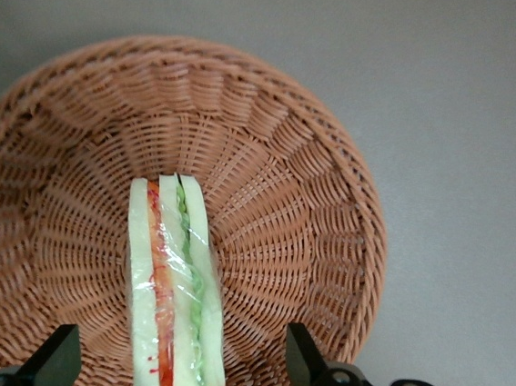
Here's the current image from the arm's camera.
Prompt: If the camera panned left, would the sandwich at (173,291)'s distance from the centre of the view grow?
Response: No

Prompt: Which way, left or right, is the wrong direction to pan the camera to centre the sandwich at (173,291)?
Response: Right

